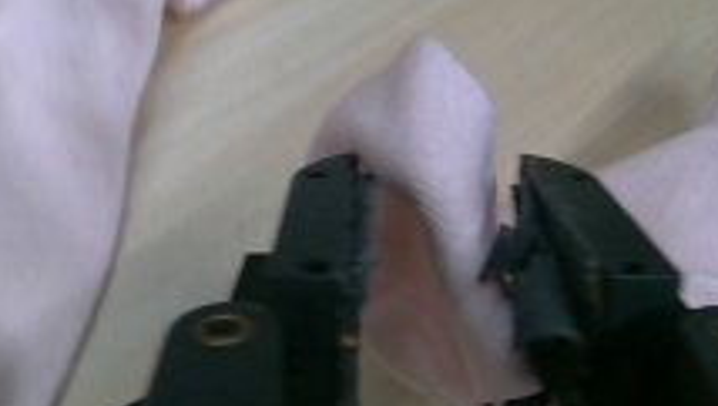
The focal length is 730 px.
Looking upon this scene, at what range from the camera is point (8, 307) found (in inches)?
5.23

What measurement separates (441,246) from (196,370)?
3.9cm

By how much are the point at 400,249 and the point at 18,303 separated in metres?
0.075

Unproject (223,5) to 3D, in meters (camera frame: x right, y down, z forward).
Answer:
(-0.033, -0.048, 0.176)

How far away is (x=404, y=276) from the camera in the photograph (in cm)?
10.4

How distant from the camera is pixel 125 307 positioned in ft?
0.456

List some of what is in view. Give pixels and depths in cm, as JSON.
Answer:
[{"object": "cloth", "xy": [427, 216], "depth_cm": 9.5}]

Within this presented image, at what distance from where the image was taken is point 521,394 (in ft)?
0.287

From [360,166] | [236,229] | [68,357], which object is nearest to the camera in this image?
[360,166]

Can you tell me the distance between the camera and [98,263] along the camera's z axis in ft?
0.460

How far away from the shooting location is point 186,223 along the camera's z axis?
149 mm

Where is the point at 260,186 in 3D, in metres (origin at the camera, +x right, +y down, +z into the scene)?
(-0.021, -0.004, 0.158)

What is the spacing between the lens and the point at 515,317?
86 mm

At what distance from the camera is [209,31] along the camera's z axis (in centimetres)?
17.1

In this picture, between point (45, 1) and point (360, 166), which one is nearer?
point (360, 166)

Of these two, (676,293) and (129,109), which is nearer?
(676,293)

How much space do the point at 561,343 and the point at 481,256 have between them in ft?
0.060

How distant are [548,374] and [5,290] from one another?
0.101 m
